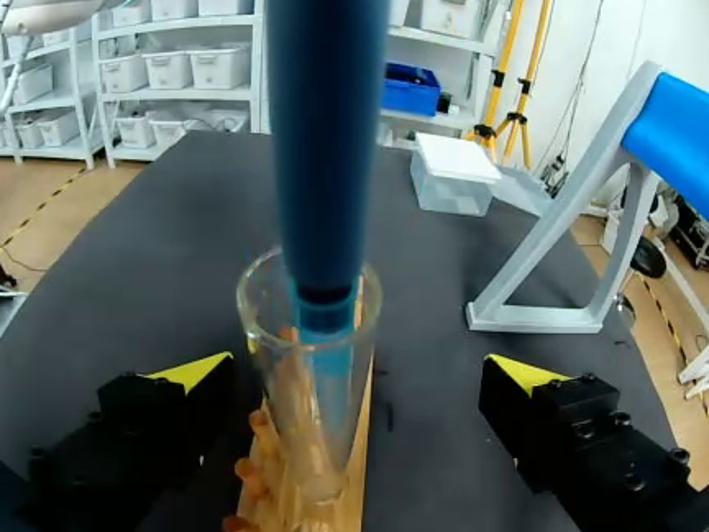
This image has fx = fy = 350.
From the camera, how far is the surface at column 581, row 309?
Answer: 13.4 inches
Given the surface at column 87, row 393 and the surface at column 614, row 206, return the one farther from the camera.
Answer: The surface at column 614, row 206
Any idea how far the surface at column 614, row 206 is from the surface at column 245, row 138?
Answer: 104.7 inches
